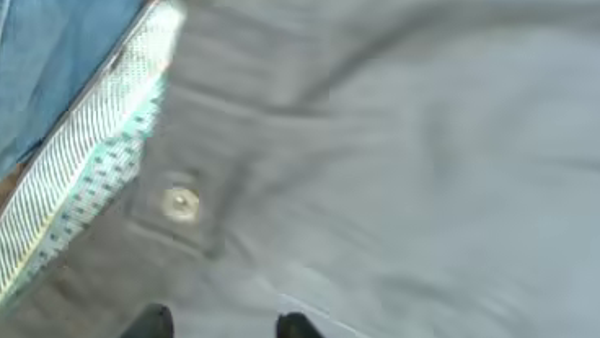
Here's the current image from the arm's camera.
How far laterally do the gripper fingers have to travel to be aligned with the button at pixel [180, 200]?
2.1 centimetres left
